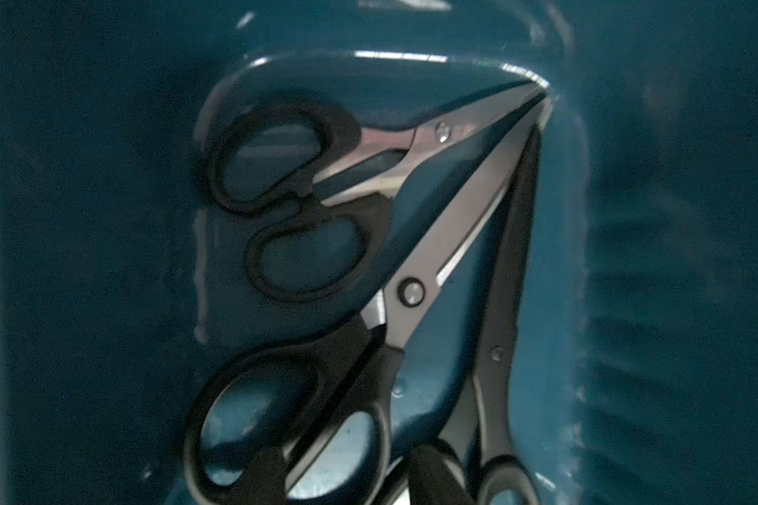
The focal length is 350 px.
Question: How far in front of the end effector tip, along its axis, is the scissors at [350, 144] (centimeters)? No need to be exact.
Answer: 6 centimeters forward.

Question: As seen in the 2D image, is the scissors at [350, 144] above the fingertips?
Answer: Yes.

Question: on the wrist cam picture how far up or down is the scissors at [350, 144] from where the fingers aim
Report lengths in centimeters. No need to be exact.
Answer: Target offset 7 centimeters up.

